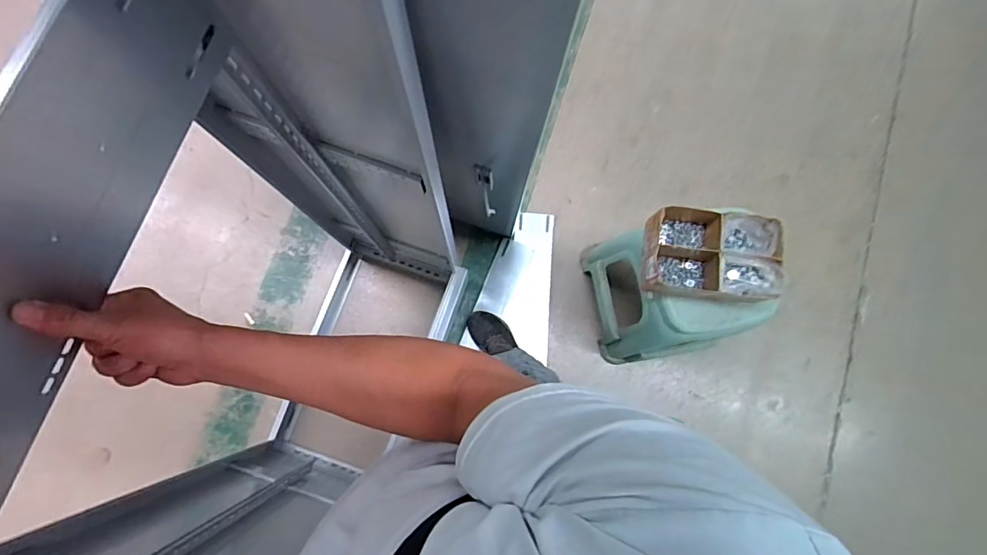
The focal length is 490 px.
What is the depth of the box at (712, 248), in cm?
108.4
